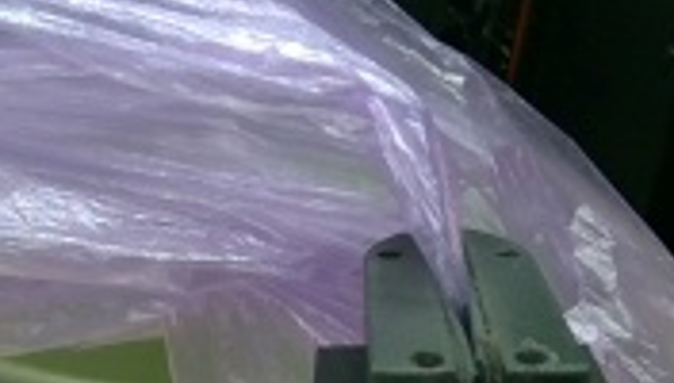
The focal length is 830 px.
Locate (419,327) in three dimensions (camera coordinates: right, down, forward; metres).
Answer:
(0.009, 0.014, 0.085)

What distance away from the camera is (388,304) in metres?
0.090

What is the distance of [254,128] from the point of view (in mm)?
138

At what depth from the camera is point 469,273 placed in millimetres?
100

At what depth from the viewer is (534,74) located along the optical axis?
2073 millimetres

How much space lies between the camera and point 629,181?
1747mm

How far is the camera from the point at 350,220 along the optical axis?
0.130 m

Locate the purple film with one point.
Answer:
(36, 158)

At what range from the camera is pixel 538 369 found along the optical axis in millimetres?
75

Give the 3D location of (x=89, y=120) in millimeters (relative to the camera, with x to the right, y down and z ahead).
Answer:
(-40, -11, 137)

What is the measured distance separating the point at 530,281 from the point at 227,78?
0.218 feet

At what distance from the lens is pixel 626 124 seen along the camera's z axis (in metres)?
1.744
